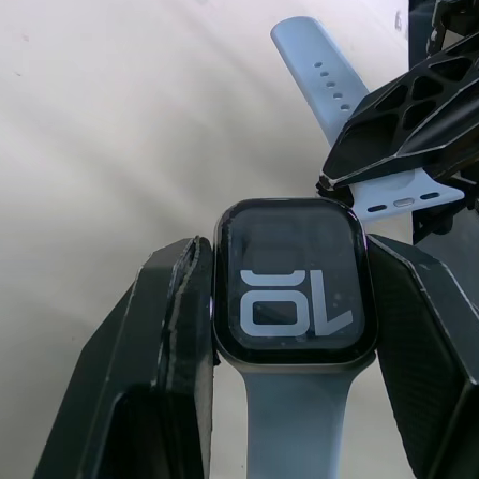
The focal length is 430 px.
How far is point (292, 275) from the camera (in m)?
0.090
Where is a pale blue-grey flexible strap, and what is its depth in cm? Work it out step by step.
Position in the image: (296, 409)
Opposite edges: (248, 426), (342, 424)
Size in pixels = √((342 − 248)² + (426 − 424)²) = 94 px
Real size ≈ 1.9 cm
Distance from the camera = focal length × real size ÷ size in pixels = 430 × 1.9 ÷ 94 = 8.7 cm
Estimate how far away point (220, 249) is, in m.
0.094
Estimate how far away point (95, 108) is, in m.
0.169
